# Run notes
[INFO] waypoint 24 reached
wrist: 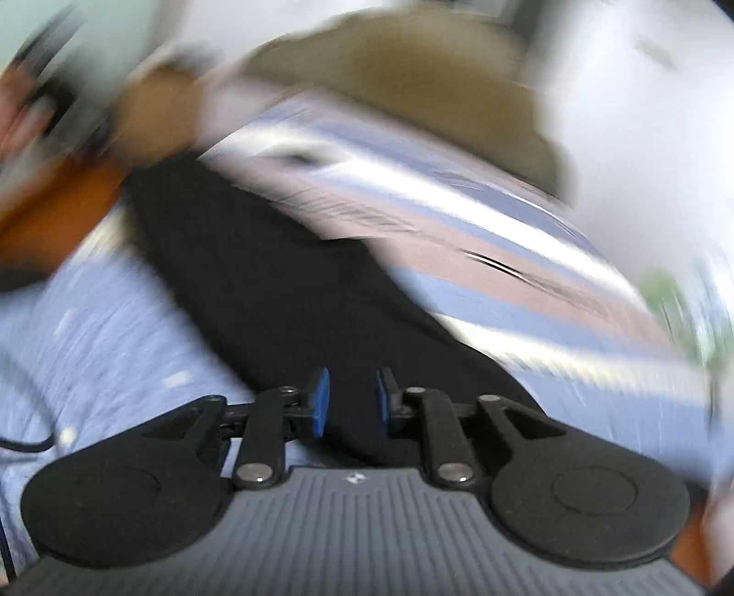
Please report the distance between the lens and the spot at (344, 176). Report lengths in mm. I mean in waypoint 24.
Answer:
626
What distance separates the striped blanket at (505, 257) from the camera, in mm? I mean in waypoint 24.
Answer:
599
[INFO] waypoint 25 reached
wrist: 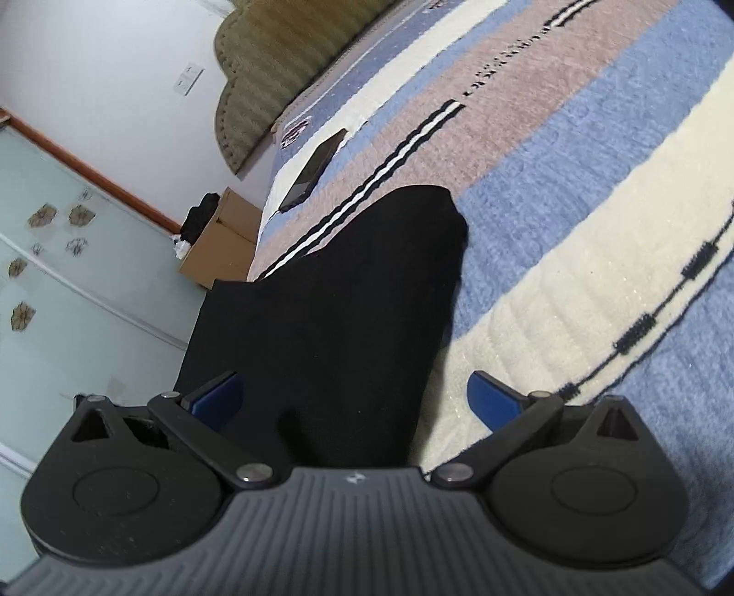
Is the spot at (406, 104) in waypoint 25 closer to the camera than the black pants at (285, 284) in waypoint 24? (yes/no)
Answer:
No.
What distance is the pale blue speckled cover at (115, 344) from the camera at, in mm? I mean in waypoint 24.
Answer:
186
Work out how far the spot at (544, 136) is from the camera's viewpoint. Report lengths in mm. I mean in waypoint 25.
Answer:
173
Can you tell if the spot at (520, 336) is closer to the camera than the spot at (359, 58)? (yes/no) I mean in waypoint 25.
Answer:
Yes.
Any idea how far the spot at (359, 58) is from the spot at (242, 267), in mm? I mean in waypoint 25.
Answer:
1102
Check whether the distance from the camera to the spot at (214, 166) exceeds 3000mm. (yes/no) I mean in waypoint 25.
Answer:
No.
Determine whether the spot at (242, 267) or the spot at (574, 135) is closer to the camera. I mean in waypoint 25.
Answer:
spot at (574, 135)
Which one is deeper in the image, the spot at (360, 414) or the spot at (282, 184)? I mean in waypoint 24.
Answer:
spot at (282, 184)
